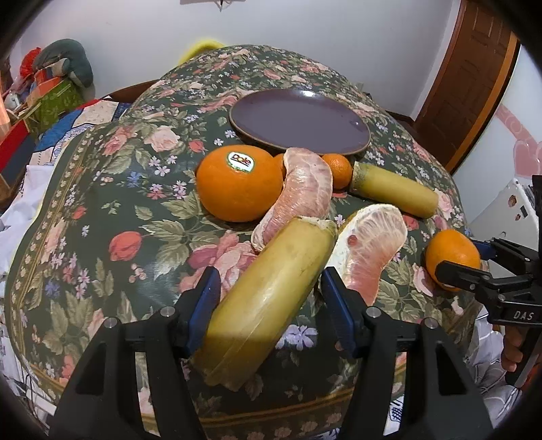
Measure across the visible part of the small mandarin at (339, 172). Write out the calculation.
Real size ≈ 3.7 cm
Endpoints: (333, 153), (346, 190)
Apparent size = √((346 - 333)² + (190 - 153)²) = 39 px
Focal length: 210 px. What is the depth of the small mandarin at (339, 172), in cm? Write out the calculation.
Depth = focal length · real size / apparent size = 210 · 3.7 / 39 = 19.9 cm
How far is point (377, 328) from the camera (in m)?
0.06
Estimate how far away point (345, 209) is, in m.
0.18
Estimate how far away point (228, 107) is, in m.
0.27
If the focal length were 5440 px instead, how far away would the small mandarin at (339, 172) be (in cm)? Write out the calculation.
Depth = focal length · real size / apparent size = 5440 · 3.7 / 39 = 516.1 cm
